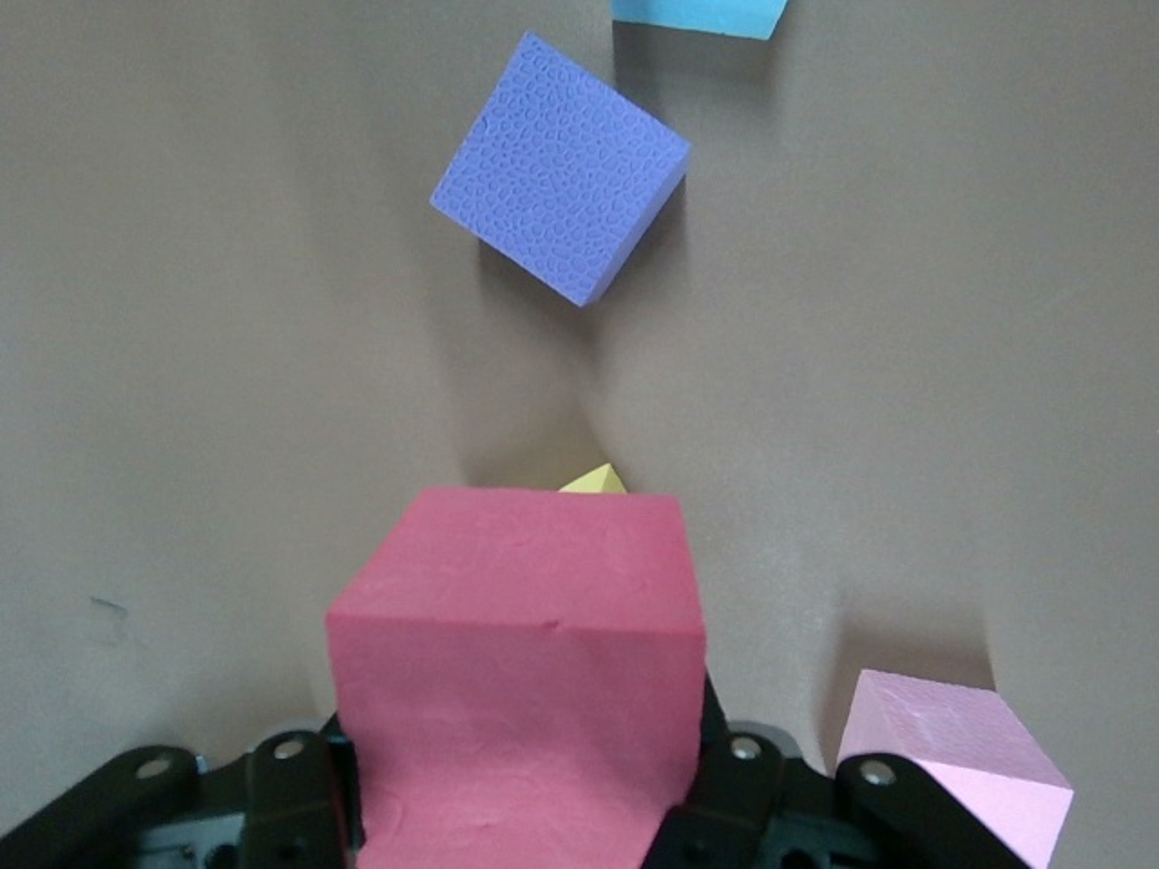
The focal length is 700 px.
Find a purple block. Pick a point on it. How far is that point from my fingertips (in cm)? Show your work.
Where the fingertips would meet: at (541, 707), depth ≈ 16.4 cm
Purple block: at (562, 167), depth ≈ 21.8 cm
Forward = object depth − fingertip depth = 21.8 − 16.4 = 5.4 cm
Right of the fingertips ≈ 0.3 cm
Down from the fingertips ≈ -14.8 cm
Distance = √(forward² + right² + down²) = √(5.4² + 0.3² + (-14.8)²) = 15.8 cm
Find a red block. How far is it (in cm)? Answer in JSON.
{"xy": [517, 661], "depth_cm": 11.1}
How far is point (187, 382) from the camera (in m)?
0.315
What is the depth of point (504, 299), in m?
0.291
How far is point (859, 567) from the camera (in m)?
0.299
